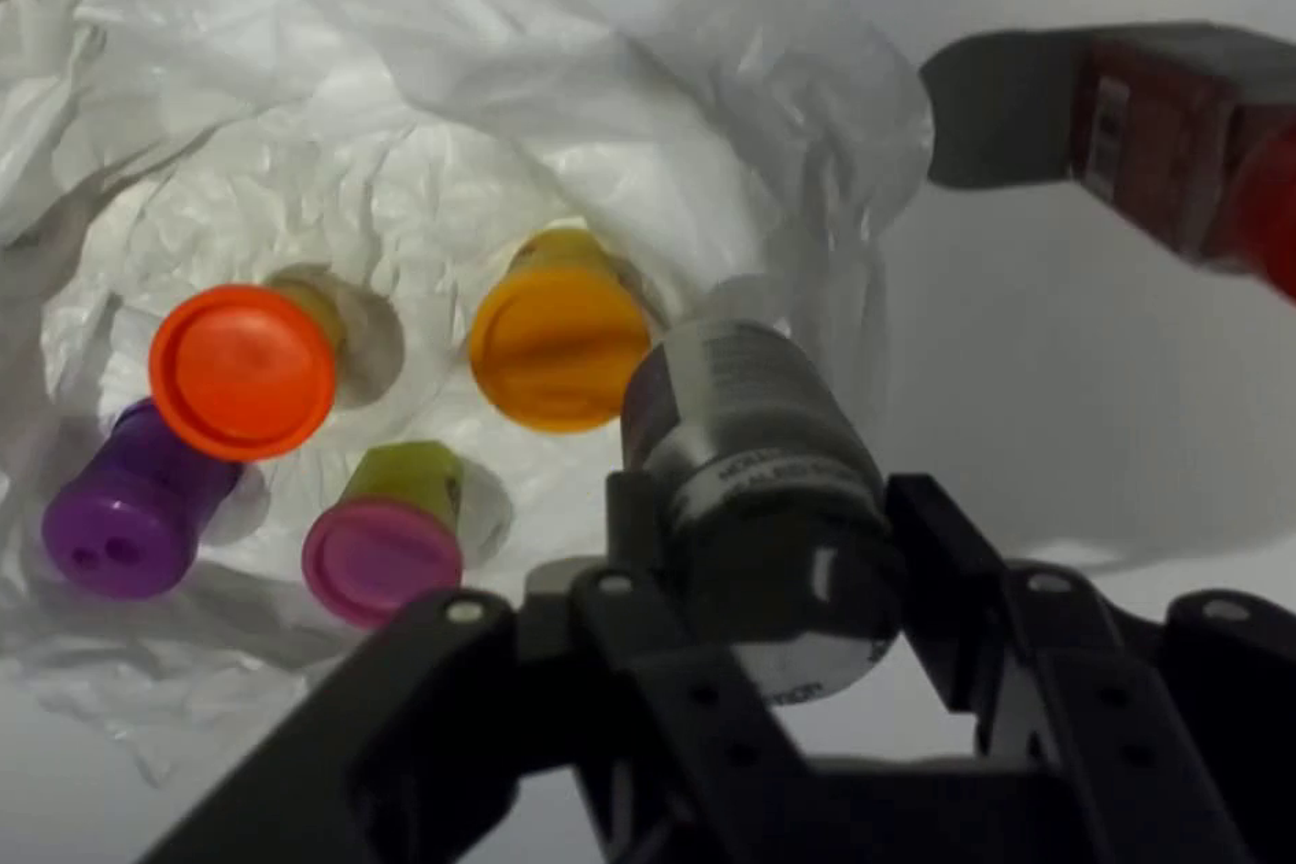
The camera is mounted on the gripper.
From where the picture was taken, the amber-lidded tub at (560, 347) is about 28.2 centimetres away.
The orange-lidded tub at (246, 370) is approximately 5.1 centimetres in width.
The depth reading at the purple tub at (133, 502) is 30.6 centimetres.
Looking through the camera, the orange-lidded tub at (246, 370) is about 28.5 centimetres away.
